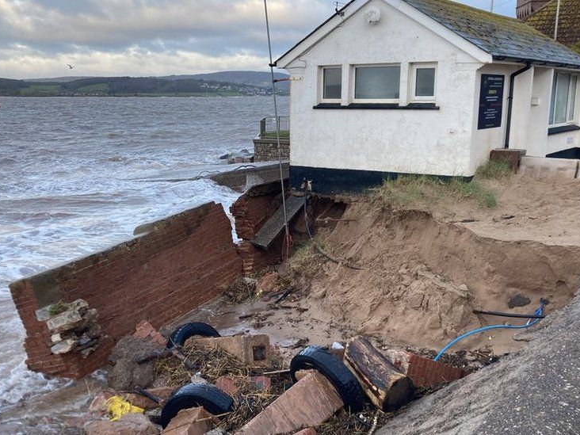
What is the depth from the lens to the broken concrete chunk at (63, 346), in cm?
775.4
